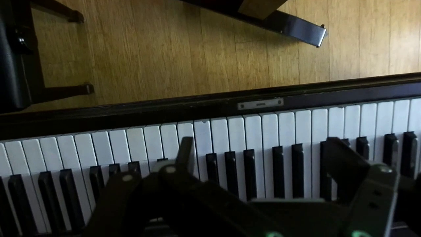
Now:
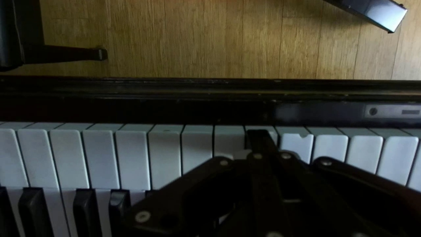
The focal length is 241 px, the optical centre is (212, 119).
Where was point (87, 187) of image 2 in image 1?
[96, 164]
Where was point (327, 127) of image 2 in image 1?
[221, 117]
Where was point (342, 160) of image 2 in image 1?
[227, 132]
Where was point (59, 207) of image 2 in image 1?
[81, 179]
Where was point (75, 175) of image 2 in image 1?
[89, 158]
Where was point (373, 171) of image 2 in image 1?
[243, 136]
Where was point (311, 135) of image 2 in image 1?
[208, 121]
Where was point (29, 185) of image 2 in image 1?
[64, 168]
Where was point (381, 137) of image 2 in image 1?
[242, 117]
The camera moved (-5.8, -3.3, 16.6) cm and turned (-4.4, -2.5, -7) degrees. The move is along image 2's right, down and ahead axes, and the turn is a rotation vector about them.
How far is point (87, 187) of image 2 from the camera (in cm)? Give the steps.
Match in image 1: (96, 164)
Lens distortion: small
With the camera's turn undone = (96, 164) rotated by (4.4, 2.5, 7) degrees = (106, 131)
Parallax in y = 131 − 187 = -56 px
Pixels from centre = 131 − 119 = 12 px
Depth = (focal length × move down − pixels from centre × move ahead) / parallax = (241 × (-3.3) − 12 × 16.6) / (-56) = (-795.3 − 199.2) / (-56) = -994.5 / (-56) = 17.8 cm
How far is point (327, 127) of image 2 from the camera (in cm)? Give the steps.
Match in image 1: (221, 117)
Lens distortion: small
With the camera's turn undone = (221, 117) rotated by (4.4, 2.5, 7) degrees = (233, 100)
Parallax in x = 233 − 327 = -94 px
Pixels from centre = 233 − 212 = 21 px
Depth = (focal length × move right − pixels from centre × move ahead) / parallax = (241 × (-5.8) − 21 × 16.6) / (-94) = (-1397.8 − 348.6) / (-94) = -1746.4 / (-94) = 18.6 cm
